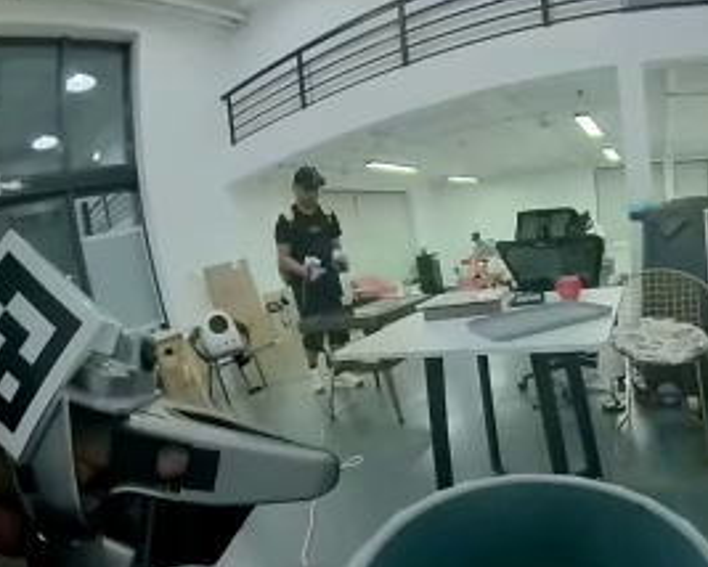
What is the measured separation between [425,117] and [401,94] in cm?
44.2

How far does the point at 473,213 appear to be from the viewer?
5.866 m

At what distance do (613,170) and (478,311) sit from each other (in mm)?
4826

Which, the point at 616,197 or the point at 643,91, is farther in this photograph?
the point at 616,197

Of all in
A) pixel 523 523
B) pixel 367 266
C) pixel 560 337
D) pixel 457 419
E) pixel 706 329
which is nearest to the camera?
pixel 523 523

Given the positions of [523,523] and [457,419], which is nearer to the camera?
[523,523]

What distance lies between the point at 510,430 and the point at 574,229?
1.046 metres

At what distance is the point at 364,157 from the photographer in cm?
624.3

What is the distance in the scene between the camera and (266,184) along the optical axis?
6.763m

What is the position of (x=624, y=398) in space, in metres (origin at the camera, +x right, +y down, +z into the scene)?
(1.367, 0.574, 1.690)

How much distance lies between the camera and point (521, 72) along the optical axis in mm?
3421

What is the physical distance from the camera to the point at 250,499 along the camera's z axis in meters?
0.189

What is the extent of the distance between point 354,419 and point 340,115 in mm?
3659

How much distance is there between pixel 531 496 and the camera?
7.6 cm

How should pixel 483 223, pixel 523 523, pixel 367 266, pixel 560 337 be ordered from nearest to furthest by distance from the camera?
1. pixel 523 523
2. pixel 560 337
3. pixel 483 223
4. pixel 367 266

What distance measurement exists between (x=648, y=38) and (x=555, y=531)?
3.972m

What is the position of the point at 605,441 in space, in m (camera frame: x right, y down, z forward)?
(1.056, 0.677, 1.408)

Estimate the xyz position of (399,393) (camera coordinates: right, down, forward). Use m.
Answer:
(0.290, 0.773, 2.849)

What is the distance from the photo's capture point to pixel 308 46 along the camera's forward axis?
5.218 m

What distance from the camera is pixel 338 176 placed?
676.2 centimetres

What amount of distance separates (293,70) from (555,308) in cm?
545.9

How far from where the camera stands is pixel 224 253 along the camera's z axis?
6175 mm

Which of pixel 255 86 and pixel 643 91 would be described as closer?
pixel 643 91
